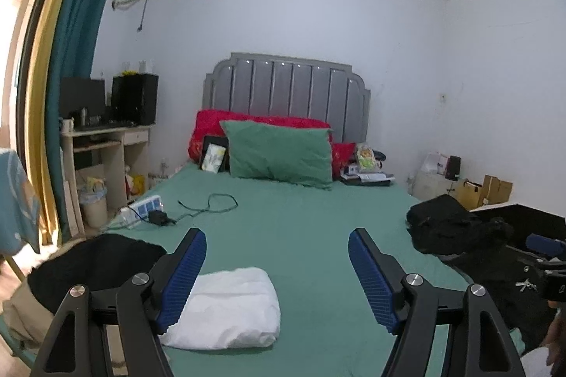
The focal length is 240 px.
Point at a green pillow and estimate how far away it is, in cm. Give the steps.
Pixel: (261, 150)
Edge pixels: (229, 149), (331, 159)
Apparent size = sqrt((331 - 229)^2 + (159 - 149)^2) = 102 px
Physical size: about 60.9 cm
Depth = focal length * physical size / apparent size = 240 * 60.9 / 102 = 143.3 cm
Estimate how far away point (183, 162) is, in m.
2.036
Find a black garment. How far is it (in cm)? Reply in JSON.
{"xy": [101, 262], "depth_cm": 36.5}
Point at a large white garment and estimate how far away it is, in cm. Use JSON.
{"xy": [231, 308], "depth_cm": 37.6}
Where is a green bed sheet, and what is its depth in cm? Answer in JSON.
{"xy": [322, 369], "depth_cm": 29.1}
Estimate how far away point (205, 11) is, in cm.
176.1
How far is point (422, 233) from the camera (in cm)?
73.5
